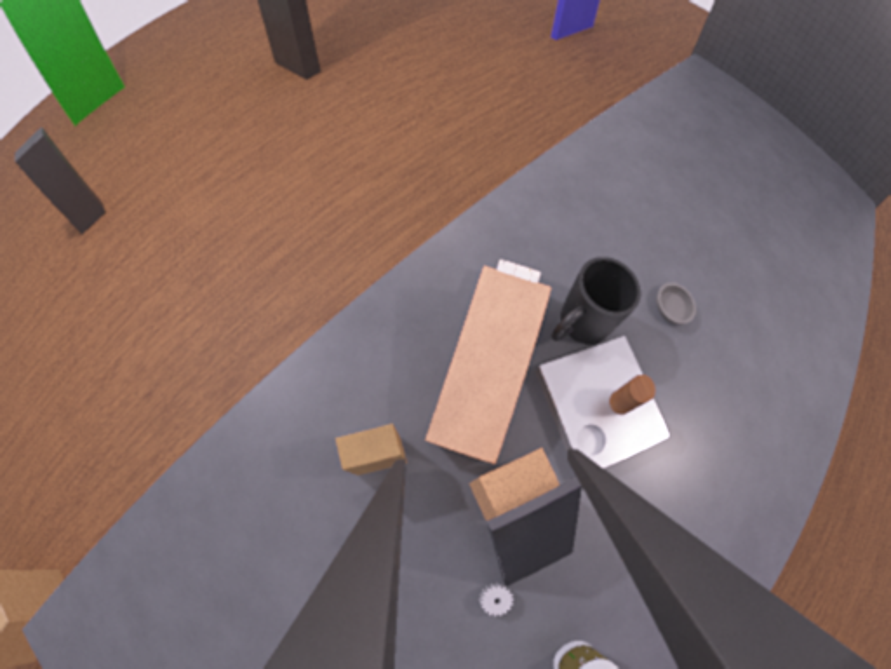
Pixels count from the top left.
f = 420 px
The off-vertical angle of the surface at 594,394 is 90°.
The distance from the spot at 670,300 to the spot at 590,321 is 0.171 m.
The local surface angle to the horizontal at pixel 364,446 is 0°.
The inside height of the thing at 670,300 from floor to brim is 0.012 m.
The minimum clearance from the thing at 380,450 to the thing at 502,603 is 0.156 m.
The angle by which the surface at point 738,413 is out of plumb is 90°.
